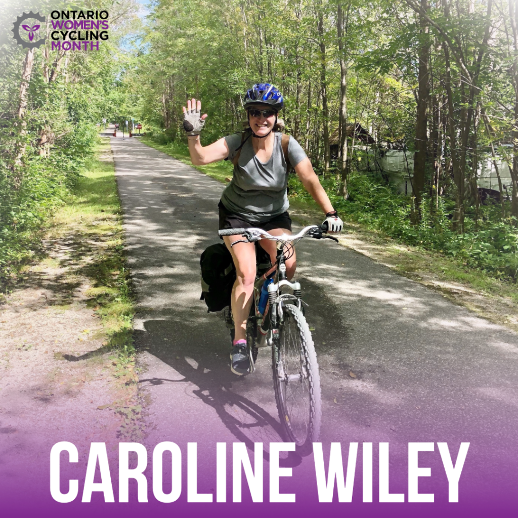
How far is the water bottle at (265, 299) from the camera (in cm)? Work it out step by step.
Opposite edges: (269, 278), (259, 312)
Physical size ≈ 26.7 cm
Size in pixels = √((269 - 259)² + (312 - 278)²) = 35 px
Focal length ≈ 490 px
Distance from the camera = focal length × physical size / size in pixels = 490 × 26.7 / 35 = 373.8 cm
